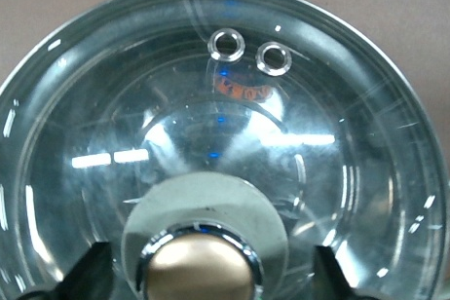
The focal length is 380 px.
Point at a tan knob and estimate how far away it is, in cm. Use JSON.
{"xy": [200, 287], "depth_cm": 12.6}
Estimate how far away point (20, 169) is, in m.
0.183
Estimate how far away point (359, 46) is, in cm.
17.1
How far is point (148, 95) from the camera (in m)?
0.186
